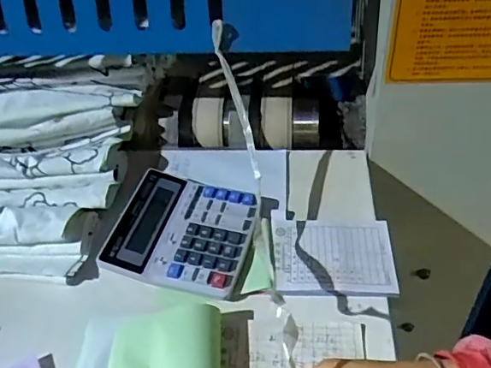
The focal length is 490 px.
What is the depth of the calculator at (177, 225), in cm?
61.2
